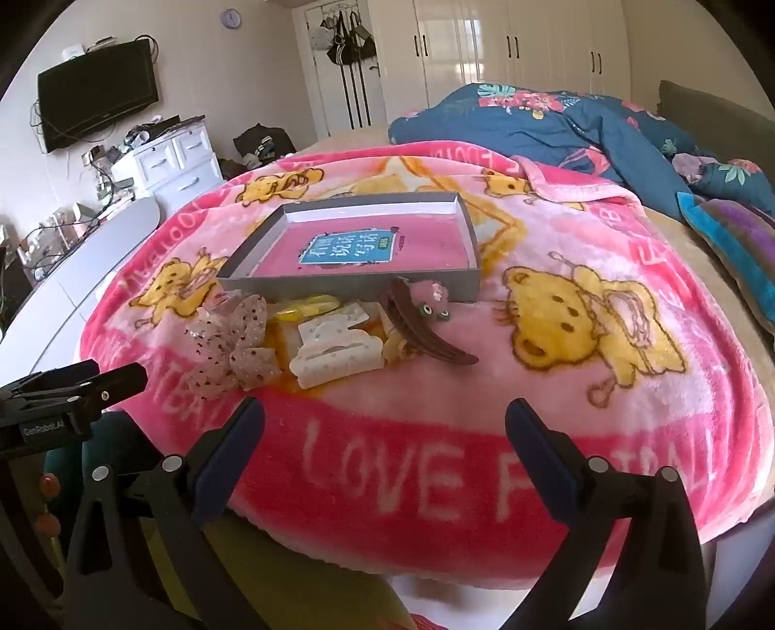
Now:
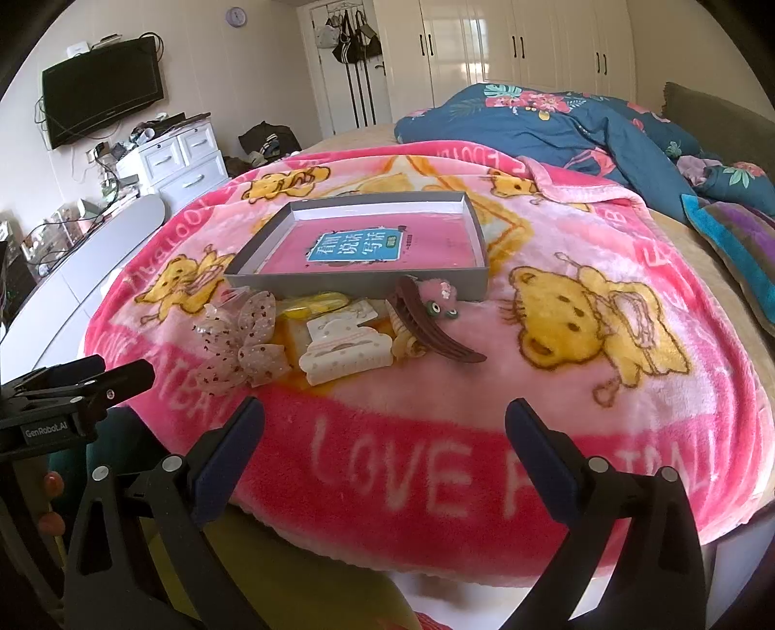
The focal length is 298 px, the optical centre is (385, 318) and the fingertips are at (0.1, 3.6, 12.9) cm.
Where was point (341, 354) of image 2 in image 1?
[332, 357]
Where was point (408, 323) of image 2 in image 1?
[399, 325]
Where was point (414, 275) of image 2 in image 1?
[405, 277]
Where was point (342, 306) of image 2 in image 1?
[333, 309]
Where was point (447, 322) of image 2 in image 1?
[439, 324]
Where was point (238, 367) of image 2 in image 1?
[229, 370]
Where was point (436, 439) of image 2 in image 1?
[427, 442]
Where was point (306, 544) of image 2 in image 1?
[299, 547]
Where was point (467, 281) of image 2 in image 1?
[459, 282]
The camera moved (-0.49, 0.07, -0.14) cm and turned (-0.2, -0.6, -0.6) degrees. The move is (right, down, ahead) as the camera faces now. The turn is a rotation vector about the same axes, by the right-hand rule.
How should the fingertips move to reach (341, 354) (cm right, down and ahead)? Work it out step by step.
Match in image 1: (332, 357)
Lens distortion: small
Corrected for the turn = (332, 357) rotated by (0.2, 0.6, 0.6) degrees = (335, 355)
Disparity in x = 335 - 341 = -6 px, too small to triangulate
Depth ≈ 23.2 cm
Right of the camera = (x - centre x) · depth / focal length = (341 - 385) · 23.2 / 298 = -3.4 cm
Down from the camera = (y - centre y) · depth / focal length = (354 - 318) · 23.2 / 298 = 2.8 cm
Offset = (right, down, depth) - fingertips = (-3.4, 2.8, 23.2) - (0.1, 3.6, 12.9) = (-3.5, -0.8, 10.3) cm
Would the fingertips close on that exact spot? no
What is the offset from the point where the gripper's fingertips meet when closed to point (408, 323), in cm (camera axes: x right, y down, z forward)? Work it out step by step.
Match in image 1: (399, 325)
Lens distortion: small
Corrected for the turn = (399, 325) rotated by (0.2, 0.6, 0.6) degrees = (402, 324)
Disparity in x = 402 - 408 = -6 px, too small to triangulate
Depth ≈ 25.6 cm
Right of the camera = (x - centre x) · depth / focal length = (408 - 385) · 25.6 / 298 = 2.0 cm
Down from the camera = (y - centre y) · depth / focal length = (323 - 318) · 25.6 / 298 = 0.4 cm
Offset = (right, down, depth) - fingertips = (2.0, 0.4, 25.6) - (0.1, 3.6, 12.9) = (1.9, -3.2, 12.7) cm
Would the fingertips close on that exact spot? no
